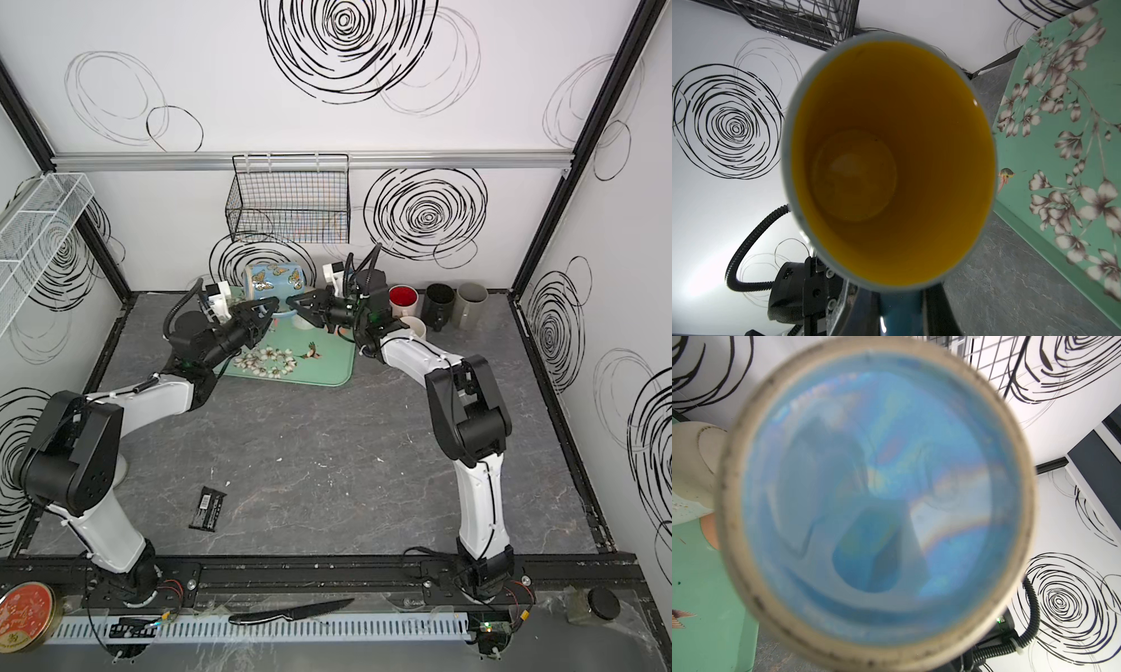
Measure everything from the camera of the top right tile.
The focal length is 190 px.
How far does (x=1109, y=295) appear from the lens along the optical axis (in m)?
0.188

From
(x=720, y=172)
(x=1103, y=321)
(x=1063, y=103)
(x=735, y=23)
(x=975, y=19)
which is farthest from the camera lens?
(x=720, y=172)

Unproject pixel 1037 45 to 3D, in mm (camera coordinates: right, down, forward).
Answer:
(256, -207, 333)

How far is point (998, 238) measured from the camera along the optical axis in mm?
353

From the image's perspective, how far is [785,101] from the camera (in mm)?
590

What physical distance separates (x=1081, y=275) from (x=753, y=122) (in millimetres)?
794

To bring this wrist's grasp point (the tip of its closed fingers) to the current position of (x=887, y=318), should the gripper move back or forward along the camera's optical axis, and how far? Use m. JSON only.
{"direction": "back", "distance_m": 0.022}

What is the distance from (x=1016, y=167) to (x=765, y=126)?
68.6cm

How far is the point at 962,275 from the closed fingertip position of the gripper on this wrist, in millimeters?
423

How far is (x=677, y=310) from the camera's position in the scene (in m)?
0.650

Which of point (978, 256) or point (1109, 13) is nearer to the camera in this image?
point (1109, 13)

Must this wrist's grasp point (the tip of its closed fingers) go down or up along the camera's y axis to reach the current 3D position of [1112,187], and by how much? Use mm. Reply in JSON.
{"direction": "up", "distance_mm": 30}

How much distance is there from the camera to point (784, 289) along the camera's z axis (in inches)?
8.67

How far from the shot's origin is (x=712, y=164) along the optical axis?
593 millimetres

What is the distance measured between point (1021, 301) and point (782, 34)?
81.1cm

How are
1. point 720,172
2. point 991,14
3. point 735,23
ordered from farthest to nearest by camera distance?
1. point 720,172
2. point 735,23
3. point 991,14

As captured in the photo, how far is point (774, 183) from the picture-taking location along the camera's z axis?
0.625 m

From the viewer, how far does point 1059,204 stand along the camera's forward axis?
0.821ft

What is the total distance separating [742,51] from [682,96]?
0.209 metres

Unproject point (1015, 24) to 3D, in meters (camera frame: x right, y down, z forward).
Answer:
(0.238, -0.269, 0.369)

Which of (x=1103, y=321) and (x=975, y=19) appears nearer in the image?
(x=1103, y=321)

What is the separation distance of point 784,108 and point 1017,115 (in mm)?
634

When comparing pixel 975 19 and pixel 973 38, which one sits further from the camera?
pixel 973 38

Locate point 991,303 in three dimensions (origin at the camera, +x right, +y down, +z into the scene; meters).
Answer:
(0.176, 0.232, 0.342)

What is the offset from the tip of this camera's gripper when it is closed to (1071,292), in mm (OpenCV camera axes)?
(211, 92, 129)

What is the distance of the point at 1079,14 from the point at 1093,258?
0.994 feet

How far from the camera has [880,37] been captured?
0.060 meters
